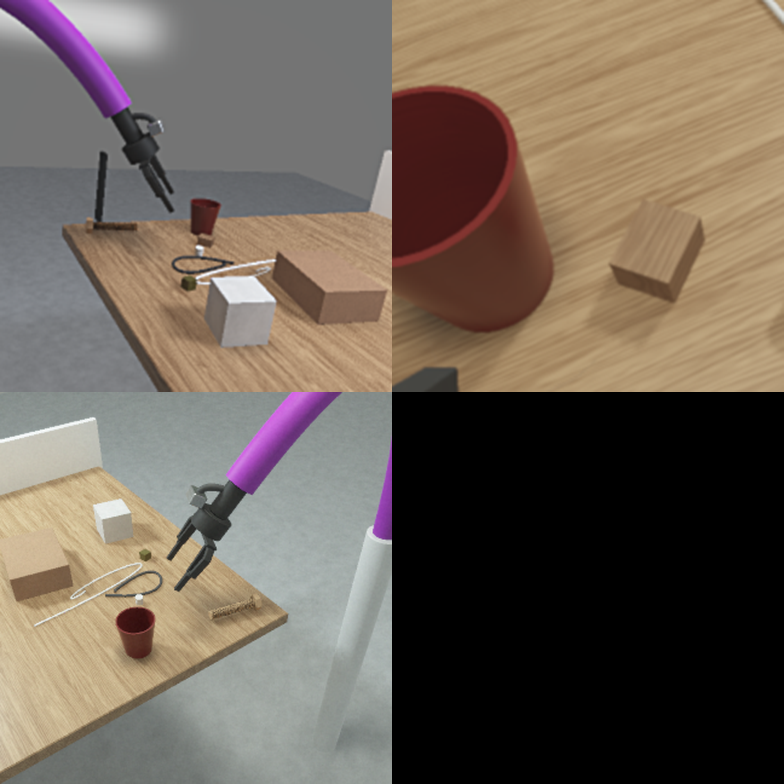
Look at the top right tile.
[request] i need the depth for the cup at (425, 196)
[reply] 28.9 centimetres
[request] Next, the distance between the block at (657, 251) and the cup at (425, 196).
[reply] 9.9 centimetres
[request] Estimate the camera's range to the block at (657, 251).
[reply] 26.4 centimetres
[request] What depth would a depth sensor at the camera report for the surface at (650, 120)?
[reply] 33.0 centimetres
